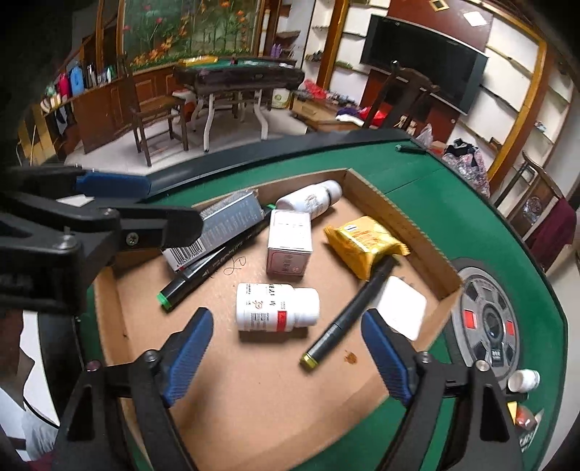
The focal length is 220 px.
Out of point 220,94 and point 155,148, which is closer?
point 220,94

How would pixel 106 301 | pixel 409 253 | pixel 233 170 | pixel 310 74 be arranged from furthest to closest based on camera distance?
1. pixel 310 74
2. pixel 233 170
3. pixel 409 253
4. pixel 106 301

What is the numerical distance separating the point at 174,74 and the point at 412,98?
1920mm

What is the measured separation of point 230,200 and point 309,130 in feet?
3.929

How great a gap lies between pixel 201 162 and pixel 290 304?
24.9 centimetres

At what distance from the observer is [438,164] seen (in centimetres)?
47.9

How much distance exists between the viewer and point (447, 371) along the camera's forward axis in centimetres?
6.0

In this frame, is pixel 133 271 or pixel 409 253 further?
pixel 409 253

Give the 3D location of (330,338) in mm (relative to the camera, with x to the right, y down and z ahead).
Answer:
(32, 65, 151)

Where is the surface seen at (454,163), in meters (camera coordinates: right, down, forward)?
(1.349, -0.701, 1.318)

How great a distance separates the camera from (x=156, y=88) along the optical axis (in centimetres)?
168.9

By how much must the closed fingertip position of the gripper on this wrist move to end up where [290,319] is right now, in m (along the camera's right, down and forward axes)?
(0.002, 0.009, 0.014)

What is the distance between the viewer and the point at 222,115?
7.320ft

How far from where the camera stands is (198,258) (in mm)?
174

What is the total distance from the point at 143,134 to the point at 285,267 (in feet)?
5.775

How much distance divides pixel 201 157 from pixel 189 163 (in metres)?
0.022

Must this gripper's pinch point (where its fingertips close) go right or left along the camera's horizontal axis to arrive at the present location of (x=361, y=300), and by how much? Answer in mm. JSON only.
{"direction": "right", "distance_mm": 62}

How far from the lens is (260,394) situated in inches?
5.24

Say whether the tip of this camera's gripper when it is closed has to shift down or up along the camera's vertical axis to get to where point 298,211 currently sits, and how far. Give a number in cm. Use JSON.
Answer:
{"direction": "up", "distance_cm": 7.1}

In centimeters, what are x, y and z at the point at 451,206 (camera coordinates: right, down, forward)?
(32.7, -8.7, 34.7)

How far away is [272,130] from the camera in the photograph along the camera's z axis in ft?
6.730

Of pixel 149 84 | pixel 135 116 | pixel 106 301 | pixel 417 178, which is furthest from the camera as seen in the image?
pixel 149 84

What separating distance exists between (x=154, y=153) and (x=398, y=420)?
85.51 inches

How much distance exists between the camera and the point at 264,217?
0.215 metres

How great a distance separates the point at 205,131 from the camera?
1.559 m

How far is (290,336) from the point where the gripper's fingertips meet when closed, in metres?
0.046

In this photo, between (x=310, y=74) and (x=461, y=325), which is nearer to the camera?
(x=461, y=325)
